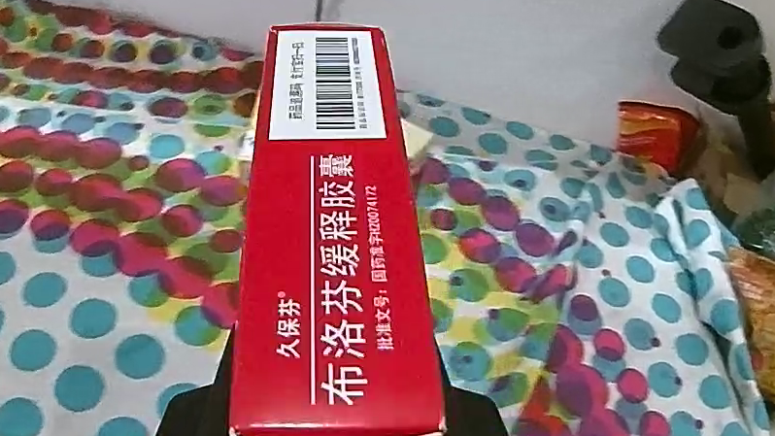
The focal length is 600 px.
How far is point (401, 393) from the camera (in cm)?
8.0
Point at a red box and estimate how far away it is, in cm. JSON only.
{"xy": [337, 250], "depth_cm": 9.7}
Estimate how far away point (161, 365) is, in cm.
26.9
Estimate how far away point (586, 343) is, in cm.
31.3
